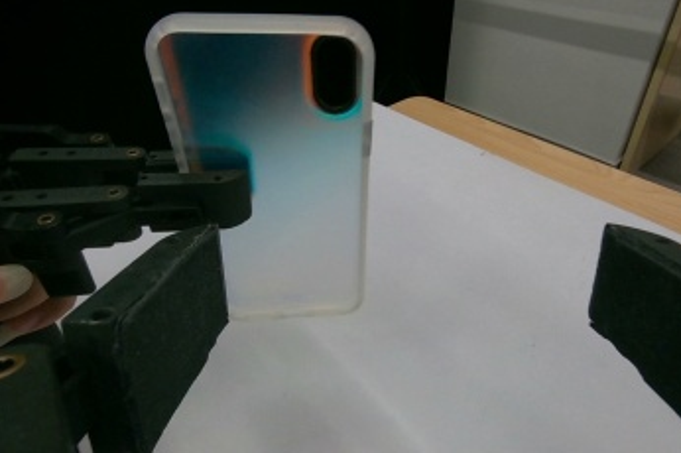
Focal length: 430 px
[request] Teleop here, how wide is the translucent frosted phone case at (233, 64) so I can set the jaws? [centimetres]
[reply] 7.5 centimeters
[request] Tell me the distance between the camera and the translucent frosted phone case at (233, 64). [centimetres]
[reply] 14.5 centimeters
